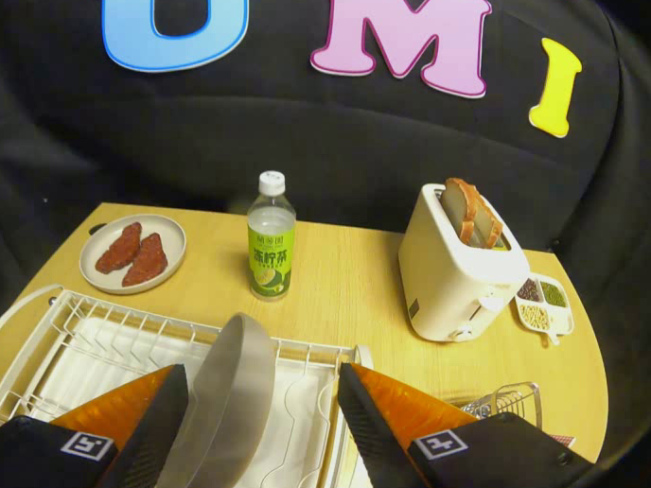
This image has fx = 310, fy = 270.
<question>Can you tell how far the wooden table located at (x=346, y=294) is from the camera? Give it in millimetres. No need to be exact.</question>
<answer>469 mm.</answer>
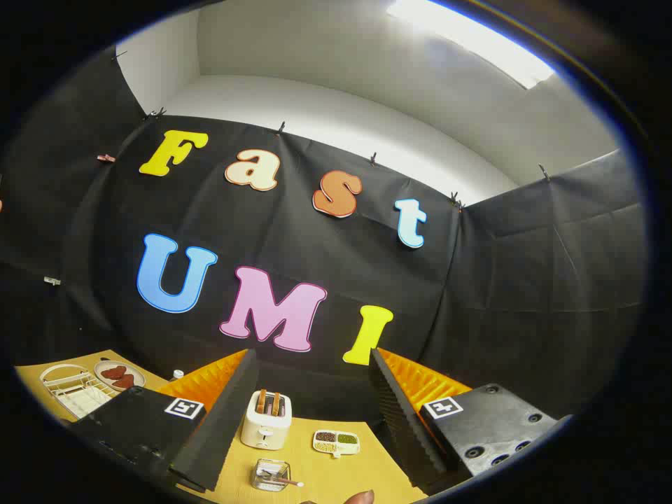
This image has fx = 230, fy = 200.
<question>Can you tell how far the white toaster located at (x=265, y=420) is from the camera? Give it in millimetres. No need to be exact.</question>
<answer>390 mm.</answer>
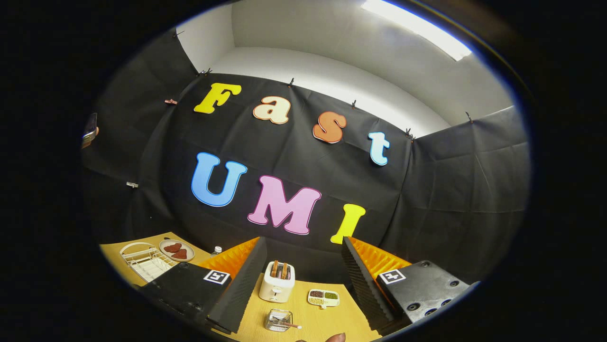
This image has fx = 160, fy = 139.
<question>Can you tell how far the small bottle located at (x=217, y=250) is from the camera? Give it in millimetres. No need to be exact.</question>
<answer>472 mm.</answer>
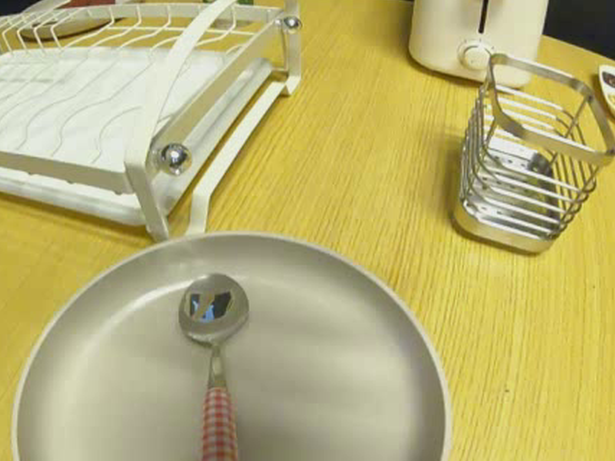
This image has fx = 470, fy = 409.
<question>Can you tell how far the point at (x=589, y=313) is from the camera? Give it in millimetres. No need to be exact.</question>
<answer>250 mm.</answer>
